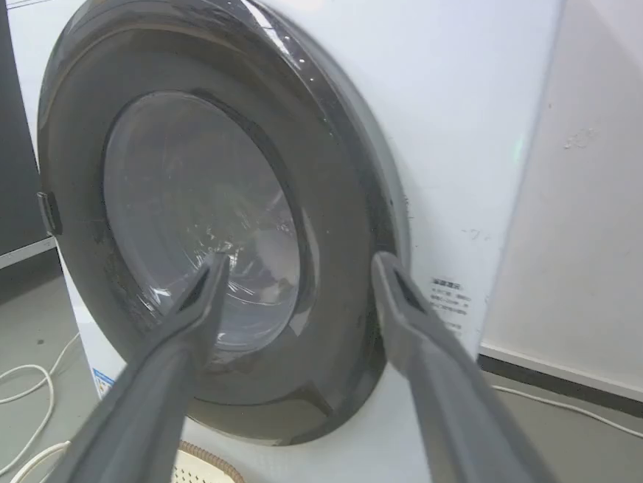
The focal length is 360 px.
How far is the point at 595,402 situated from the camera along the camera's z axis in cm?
79.4

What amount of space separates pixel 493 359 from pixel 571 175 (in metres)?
0.44

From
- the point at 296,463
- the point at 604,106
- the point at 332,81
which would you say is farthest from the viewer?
the point at 604,106

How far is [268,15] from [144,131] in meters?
0.23

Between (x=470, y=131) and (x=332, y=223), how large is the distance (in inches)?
4.36

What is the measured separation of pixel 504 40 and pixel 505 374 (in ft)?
2.75

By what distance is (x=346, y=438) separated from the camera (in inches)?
15.59

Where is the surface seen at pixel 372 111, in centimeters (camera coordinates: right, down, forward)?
(3.7, -9.6, 26.9)

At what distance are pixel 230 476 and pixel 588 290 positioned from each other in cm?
73.2

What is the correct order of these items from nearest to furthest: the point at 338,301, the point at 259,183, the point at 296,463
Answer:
the point at 338,301 → the point at 259,183 → the point at 296,463

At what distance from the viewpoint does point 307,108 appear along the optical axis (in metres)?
0.24

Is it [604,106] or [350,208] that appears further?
[604,106]

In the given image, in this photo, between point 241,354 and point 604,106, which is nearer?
point 241,354

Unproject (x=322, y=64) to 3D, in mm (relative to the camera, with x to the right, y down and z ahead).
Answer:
(0, -117, 240)

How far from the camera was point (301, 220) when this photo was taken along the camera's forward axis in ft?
0.96

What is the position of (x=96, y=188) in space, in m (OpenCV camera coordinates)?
(-0.289, -0.068, 0.438)

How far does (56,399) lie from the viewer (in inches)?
28.66

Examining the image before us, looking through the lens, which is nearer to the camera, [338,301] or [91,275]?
[338,301]

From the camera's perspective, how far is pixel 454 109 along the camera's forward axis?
24.7 cm

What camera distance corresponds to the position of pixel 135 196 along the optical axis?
0.45 meters

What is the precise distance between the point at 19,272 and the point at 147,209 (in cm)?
118.6

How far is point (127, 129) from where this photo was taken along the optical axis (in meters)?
0.40

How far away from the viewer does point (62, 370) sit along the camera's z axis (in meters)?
0.81
